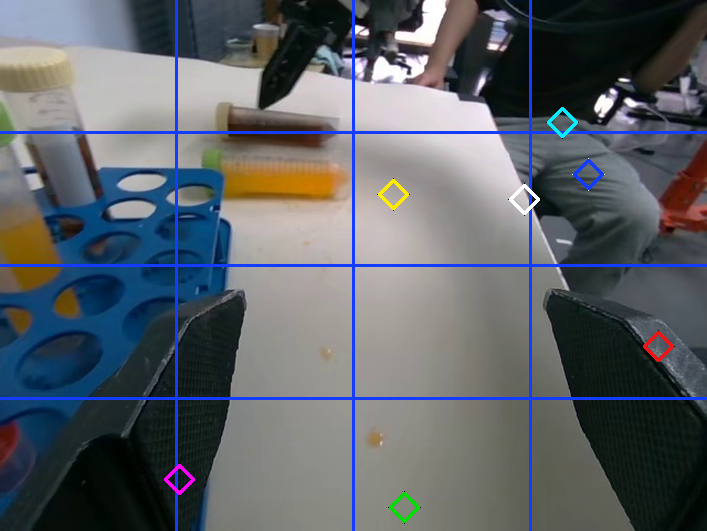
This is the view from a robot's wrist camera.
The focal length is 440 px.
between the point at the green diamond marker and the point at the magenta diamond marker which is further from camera the point at the green diamond marker
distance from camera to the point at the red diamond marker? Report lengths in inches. 3 inches
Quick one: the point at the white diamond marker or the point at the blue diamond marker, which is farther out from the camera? the point at the blue diamond marker
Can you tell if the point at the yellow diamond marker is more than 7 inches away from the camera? yes
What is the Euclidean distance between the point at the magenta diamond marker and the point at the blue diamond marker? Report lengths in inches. 45 inches
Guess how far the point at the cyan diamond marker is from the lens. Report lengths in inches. 42 inches
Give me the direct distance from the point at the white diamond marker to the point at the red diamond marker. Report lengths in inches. 13 inches
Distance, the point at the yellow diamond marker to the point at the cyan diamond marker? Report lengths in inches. 36 inches
